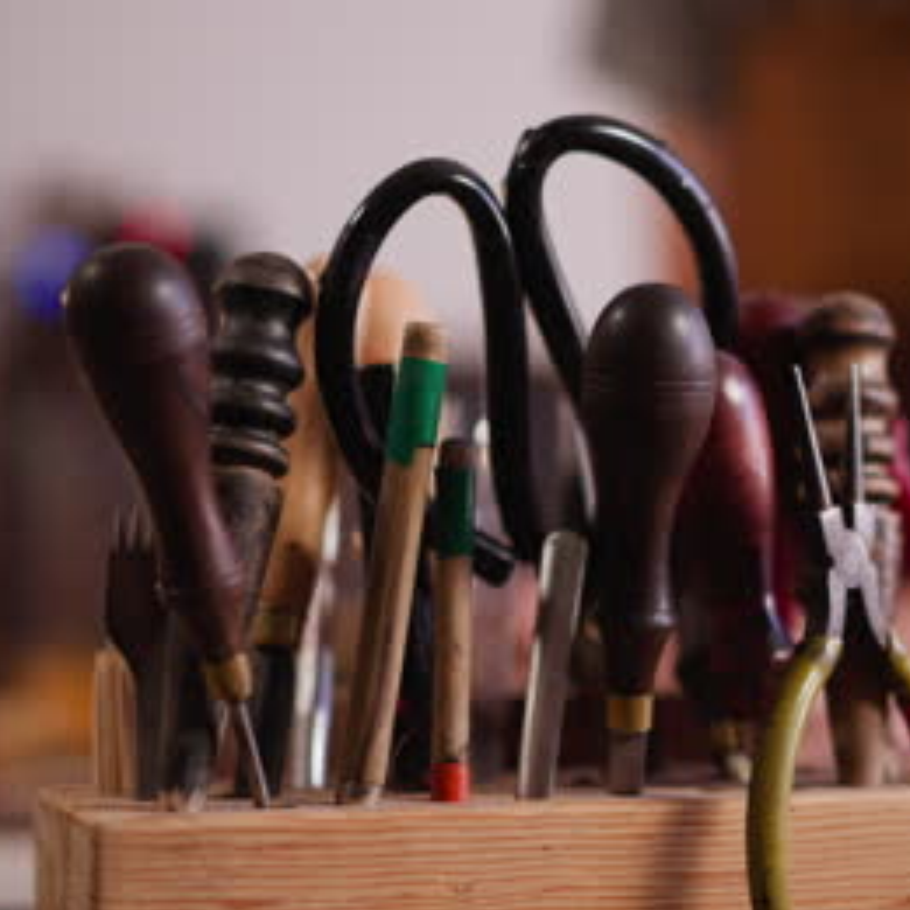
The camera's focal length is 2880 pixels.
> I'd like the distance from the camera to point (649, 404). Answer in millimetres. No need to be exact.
599
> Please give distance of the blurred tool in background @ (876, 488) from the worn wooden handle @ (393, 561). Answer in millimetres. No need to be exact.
114
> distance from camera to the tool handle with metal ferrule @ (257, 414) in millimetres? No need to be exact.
603
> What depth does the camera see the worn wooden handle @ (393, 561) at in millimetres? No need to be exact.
614
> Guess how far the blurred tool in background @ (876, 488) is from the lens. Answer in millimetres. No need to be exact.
651
